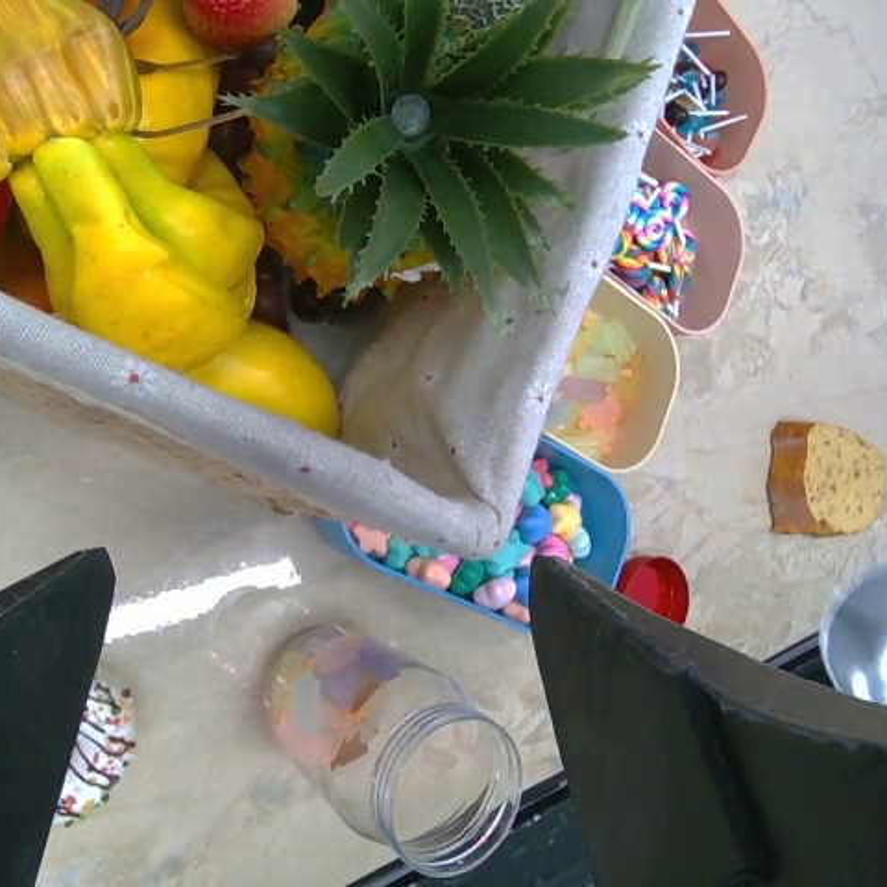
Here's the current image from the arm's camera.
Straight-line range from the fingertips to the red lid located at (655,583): 408mm.
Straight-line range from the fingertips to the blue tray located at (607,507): 322mm.
